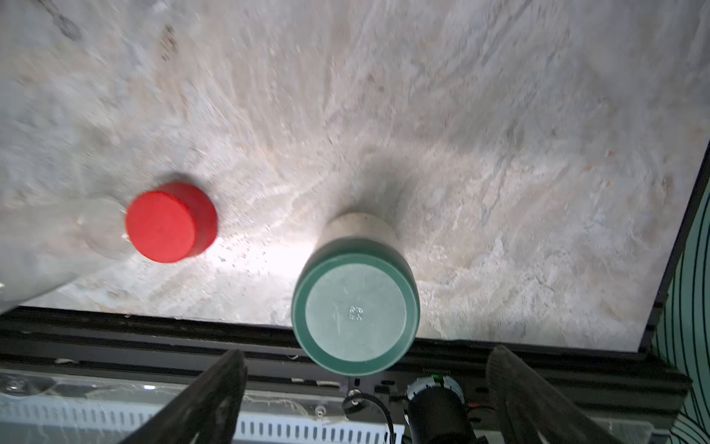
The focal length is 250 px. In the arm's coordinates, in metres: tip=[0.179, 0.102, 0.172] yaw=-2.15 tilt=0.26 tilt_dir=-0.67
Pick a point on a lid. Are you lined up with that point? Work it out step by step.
Lid: pixel (355, 310)
Where the gripper would land: (360, 289)
Gap right in the image ~ -0.003 m
Gap up in the image ~ -0.013 m
Image right, in the arm's axes = (cos(yaw), sin(yaw)) = (cos(-2.15), sin(-2.15)) = (-0.547, -0.837)
Image up, in the arm's axes = (-sin(yaw), cos(yaw)) = (0.837, -0.547)
Move = gap right * image right + gap up * image up = -0.003 * (-0.547, -0.837) + (-0.013) * (0.837, -0.547) = (-0.009, 0.010) m
New position = tip + move = (0.179, 0.102) + (-0.009, 0.010) = (0.170, 0.112) m
Length of the move = sqrt((-0.009)**2 + 0.010**2) = 0.013 m
Lined up (within 0.02 m)? 0.013 < 0.02, so yes
